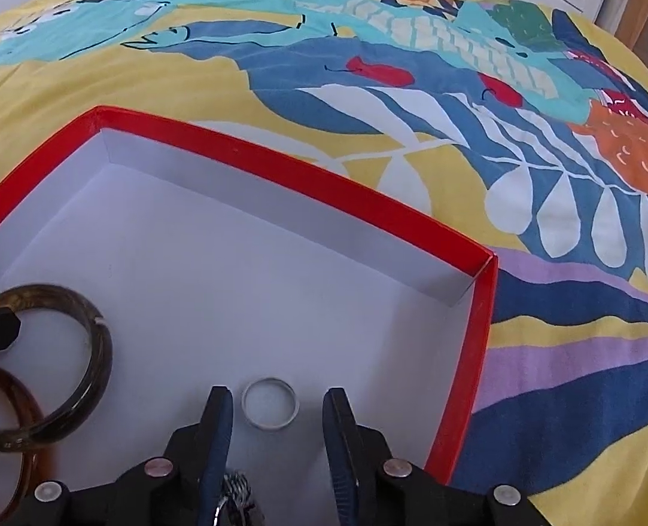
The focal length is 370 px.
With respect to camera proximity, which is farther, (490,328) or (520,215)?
(520,215)

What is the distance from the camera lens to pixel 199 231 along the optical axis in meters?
0.16

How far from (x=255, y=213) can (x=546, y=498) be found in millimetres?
175

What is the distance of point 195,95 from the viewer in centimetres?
22.3

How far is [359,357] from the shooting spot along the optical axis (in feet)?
0.44

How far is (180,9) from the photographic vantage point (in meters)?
0.38

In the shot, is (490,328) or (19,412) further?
(490,328)

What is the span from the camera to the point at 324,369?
0.13 metres

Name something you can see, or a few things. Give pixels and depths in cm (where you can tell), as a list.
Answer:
- box (478,339): 11.3 cm
- ring (270,403)

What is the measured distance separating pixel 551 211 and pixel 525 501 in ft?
0.67

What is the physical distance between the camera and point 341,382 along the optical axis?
5.02 inches

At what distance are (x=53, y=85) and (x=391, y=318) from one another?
1.097ft

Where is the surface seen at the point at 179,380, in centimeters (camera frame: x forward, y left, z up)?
(11.9, 5.1, -4.1)

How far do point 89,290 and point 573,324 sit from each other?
8.98 inches

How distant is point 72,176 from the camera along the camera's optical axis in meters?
0.16

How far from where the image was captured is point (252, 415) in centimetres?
11.6

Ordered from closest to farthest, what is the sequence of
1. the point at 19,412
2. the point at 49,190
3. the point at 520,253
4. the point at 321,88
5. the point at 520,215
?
the point at 19,412 → the point at 49,190 → the point at 520,253 → the point at 520,215 → the point at 321,88

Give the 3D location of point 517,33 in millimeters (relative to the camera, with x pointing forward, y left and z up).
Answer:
(590, -422, 493)
